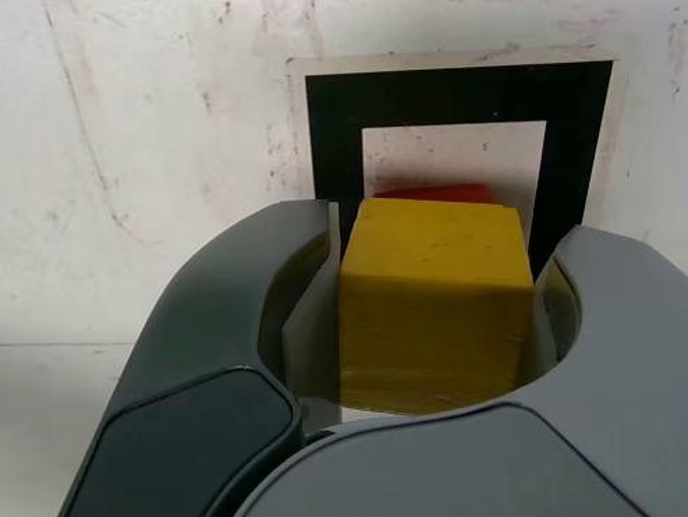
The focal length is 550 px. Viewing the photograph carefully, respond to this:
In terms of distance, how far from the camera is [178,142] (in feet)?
0.616

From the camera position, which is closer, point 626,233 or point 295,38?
point 295,38

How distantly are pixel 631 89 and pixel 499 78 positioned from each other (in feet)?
0.138

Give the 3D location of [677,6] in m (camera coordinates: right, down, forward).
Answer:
(0.097, -0.074, 0.165)

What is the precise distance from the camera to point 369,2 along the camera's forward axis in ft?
0.541

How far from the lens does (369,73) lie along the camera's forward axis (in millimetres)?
175

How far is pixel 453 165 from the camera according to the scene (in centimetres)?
19.0

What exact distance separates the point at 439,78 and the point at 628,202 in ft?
0.268

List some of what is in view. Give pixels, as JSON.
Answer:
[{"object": "yellow cube", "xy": [436, 303]}, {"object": "red cube", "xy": [436, 193]}]

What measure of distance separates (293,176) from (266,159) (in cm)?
1.1

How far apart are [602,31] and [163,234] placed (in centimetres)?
16.3

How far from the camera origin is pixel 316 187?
0.195 meters

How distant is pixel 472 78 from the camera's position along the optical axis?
17.6 cm

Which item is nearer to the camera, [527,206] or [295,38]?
[295,38]

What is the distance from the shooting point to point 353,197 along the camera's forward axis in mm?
196

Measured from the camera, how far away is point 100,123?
7.26 inches

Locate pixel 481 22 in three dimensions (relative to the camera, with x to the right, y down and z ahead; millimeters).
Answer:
(41, -71, 168)

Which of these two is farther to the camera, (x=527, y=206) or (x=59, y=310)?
(x=59, y=310)
